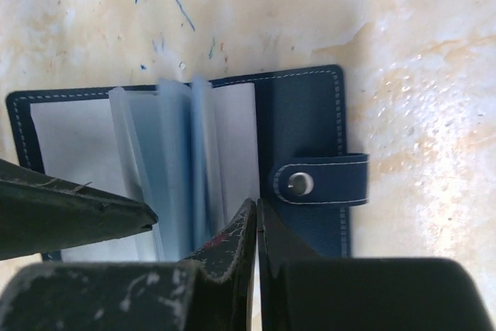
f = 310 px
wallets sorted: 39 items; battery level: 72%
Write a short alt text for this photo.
Dark gripper fingers hover over an open navy card holder on a stained, pale surface.
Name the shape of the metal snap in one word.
Round
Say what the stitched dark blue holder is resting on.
The holder is lying on a pale surface with brownish stains.
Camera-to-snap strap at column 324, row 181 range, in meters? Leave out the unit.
0.140
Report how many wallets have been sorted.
39 items have been sorted.
